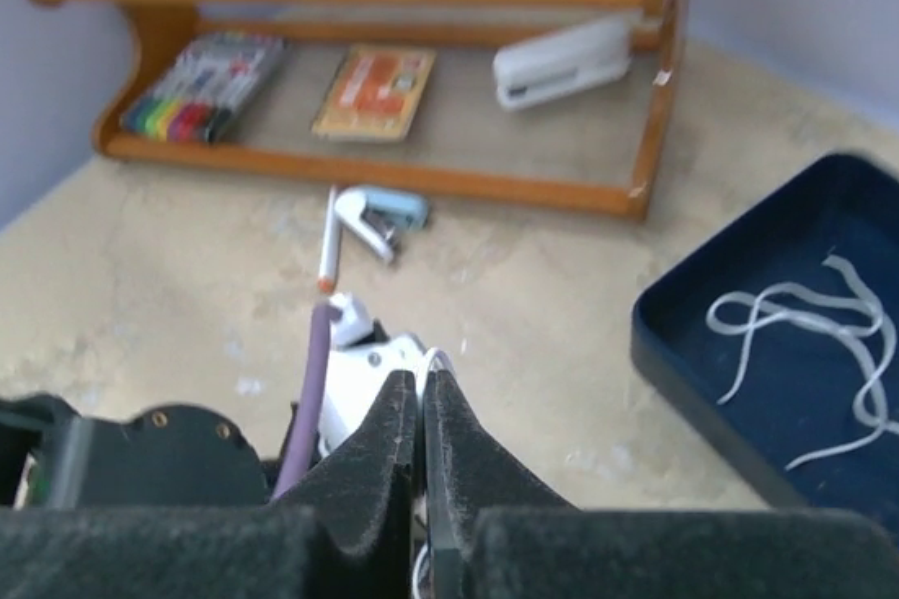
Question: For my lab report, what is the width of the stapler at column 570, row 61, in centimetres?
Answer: 4.5 cm

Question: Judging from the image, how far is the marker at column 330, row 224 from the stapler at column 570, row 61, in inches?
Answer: 8.7 in

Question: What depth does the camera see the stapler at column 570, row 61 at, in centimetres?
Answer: 53.1 cm

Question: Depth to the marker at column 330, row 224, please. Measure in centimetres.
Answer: 56.1 cm

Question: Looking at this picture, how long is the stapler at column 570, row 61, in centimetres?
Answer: 10.4 cm

